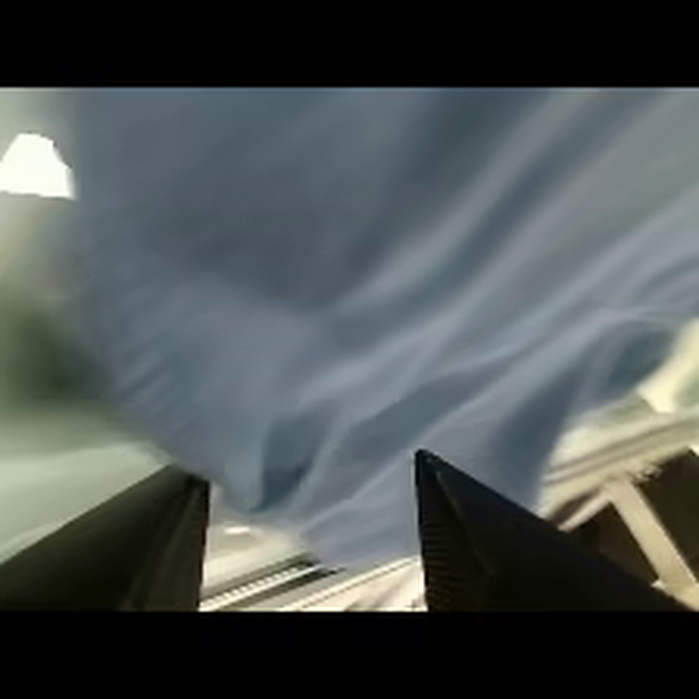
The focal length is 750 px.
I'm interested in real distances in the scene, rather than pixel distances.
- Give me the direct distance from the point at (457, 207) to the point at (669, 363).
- About 24.0 cm
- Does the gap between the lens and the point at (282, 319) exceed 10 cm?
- Yes
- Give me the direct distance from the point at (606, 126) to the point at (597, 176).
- About 1.8 cm
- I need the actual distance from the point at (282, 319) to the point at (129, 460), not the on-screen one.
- About 5.1 cm
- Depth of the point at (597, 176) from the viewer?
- About 18.6 cm
